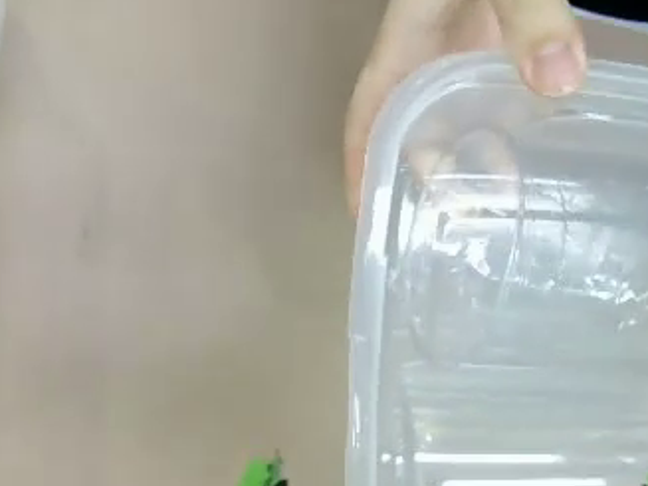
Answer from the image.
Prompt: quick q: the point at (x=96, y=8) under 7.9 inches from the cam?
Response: no

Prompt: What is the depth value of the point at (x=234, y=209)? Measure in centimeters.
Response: 41.6 centimeters

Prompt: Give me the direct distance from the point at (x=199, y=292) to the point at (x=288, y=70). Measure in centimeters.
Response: 13.9 centimeters

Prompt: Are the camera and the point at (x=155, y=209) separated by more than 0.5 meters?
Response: no

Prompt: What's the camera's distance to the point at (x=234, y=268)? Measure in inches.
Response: 16.4 inches

